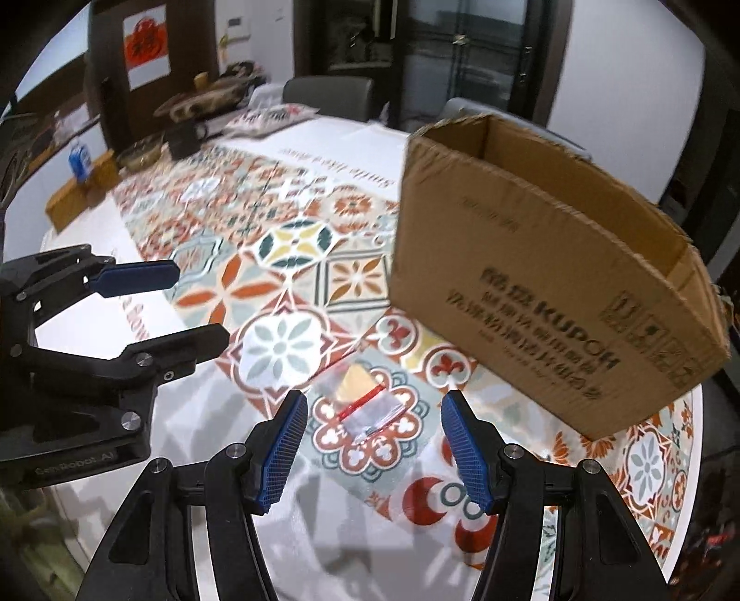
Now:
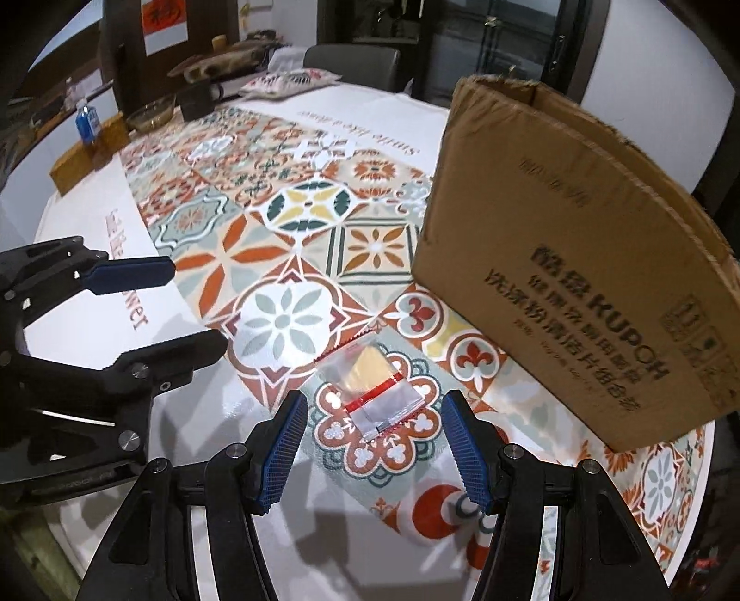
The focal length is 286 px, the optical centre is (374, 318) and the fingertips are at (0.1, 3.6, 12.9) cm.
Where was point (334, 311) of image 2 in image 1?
[323, 337]
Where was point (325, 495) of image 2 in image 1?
[324, 492]
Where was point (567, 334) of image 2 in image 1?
[522, 338]
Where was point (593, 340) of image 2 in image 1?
[544, 340]
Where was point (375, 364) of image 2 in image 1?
[360, 379]
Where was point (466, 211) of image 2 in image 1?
[425, 244]
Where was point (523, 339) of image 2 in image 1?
[488, 346]
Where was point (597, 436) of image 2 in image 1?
[572, 427]
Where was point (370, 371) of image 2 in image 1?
[356, 384]
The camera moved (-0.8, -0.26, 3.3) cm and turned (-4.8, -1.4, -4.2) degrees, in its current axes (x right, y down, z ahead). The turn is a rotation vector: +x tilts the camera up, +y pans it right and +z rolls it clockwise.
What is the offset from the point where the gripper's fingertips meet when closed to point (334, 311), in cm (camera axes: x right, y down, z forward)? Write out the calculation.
Same point in image 1: (323, 337)
Lens distortion: small
Without the rotation = (323, 337) rotated by (4.8, 1.4, 4.2) degrees = (330, 309)
Shift in x = 330 - 334 = -4 px, too small to triangulate
Estimated depth ≈ 20.1 cm
Right of the camera = (x - centre x) · depth / focal length = (334 - 374) · 20.1 / 286 = -2.8 cm
Down from the camera = (y - centre y) · depth / focal length = (311 - 318) · 20.1 / 286 = -0.5 cm
Offset = (right, down, depth) - fingertips = (-2.8, -0.5, 20.1) - (0.1, 3.6, 12.9) = (-2.9, -4.1, 7.2) cm
Between the fingers? no
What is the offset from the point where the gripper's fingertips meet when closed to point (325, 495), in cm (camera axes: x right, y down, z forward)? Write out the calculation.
Same point in image 1: (324, 492)
Lens distortion: large, but it mostly cancels out here
Without the rotation = (324, 492) rotated by (4.8, 1.4, 4.2) degrees = (322, 456)
Shift in y = 456 - 495 = -39 px
Pixels from centre = 456 - 318 = 138 px
Depth = (focal length · move down - pixels from centre · move ahead) / shift = (286 · (-0.26) - 138 · 3.3) / (-39) = (-74.36 - 455.4) / (-39) = -529.76 / (-39) = 13.6 cm
Right of the camera ≈ -2.7 cm
Down from the camera ≈ 9.9 cm
Offset = (right, down, depth) - fingertips = (-2.7, 9.9, 13.6) - (0.1, 3.6, 12.9) = (-2.8, 6.3, 0.7) cm
Between the fingers? no
